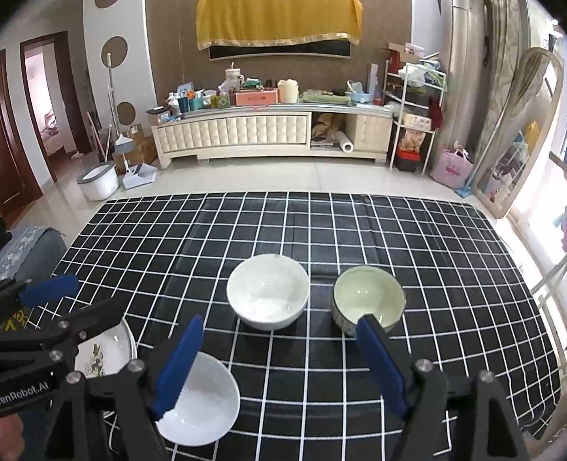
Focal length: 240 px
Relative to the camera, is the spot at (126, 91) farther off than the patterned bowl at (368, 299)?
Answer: Yep
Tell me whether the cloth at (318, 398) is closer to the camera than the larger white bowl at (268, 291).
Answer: Yep
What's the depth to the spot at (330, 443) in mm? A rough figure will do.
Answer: 192
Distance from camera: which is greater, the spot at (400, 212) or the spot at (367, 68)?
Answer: spot at (367, 68)
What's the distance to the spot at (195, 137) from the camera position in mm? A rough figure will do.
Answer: 1539
